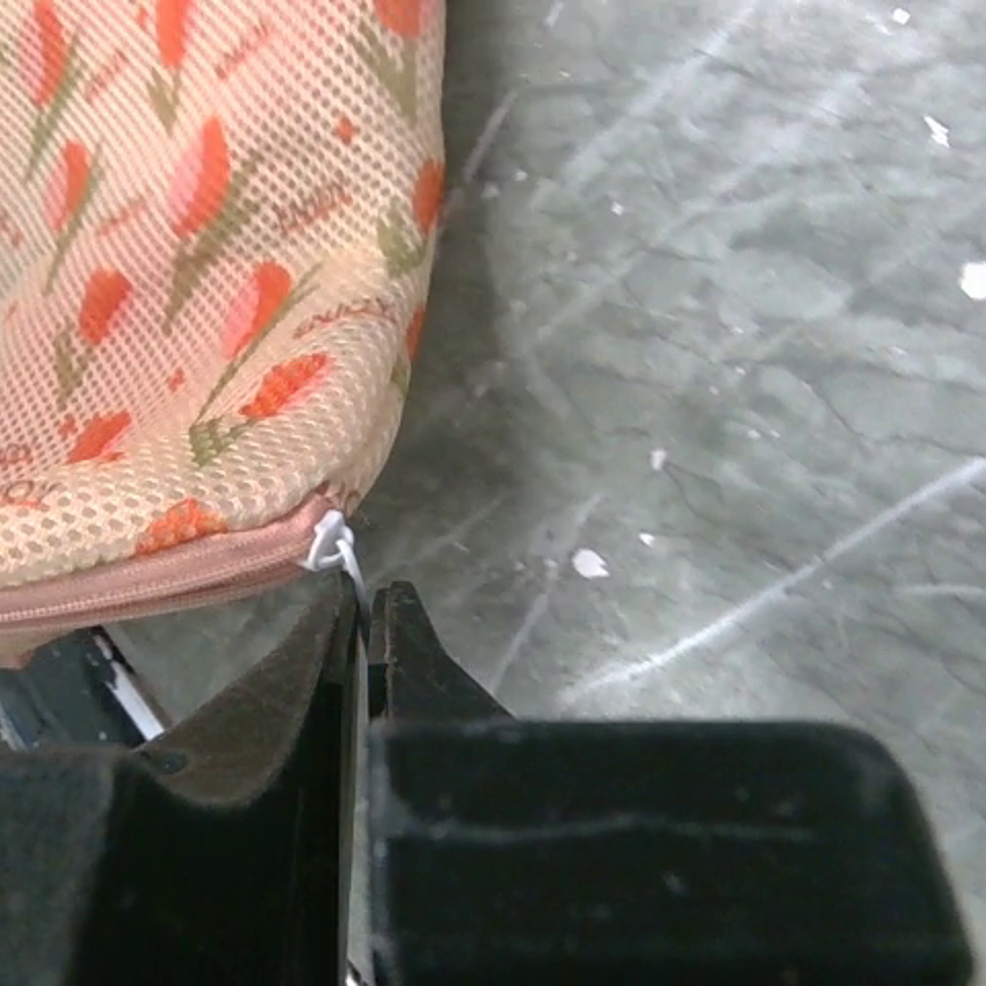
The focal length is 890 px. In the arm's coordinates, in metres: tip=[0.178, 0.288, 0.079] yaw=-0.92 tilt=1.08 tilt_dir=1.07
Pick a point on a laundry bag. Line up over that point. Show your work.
Laundry bag: pixel (198, 138)
Going straight down, the gripper lands at: (576, 585)
Gap right in the picture: about -0.080 m
Gap up in the picture: about 0.113 m
Picture right, in the arm's axes = (cos(yaw), sin(yaw)) = (cos(-0.92), sin(-0.92)) = (0.606, -0.796)
Picture up, in the arm's axes = (-sin(yaw), cos(yaw)) = (0.796, 0.606)
Move = gap right * picture right + gap up * picture up = -0.080 * (0.606, -0.796) + 0.113 * (0.796, 0.606) = (0.041, 0.132) m
Goal = tip + move = (0.178, 0.288) + (0.041, 0.132) = (0.219, 0.420) m
Distance to move = sqrt(0.041^2 + 0.132^2) = 0.138 m
Lined up already (within 0.02 m)? 0.138 >= 0.02, so no
